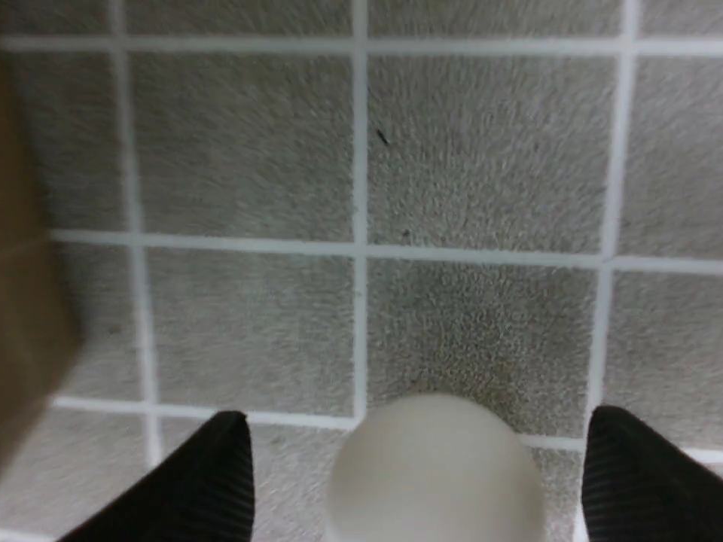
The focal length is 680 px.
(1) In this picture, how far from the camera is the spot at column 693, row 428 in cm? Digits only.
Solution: 14.1
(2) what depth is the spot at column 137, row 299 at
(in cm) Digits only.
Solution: 15.7
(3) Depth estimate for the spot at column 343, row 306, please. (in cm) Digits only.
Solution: 14.8
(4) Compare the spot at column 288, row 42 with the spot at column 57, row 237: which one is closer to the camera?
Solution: spot at column 288, row 42
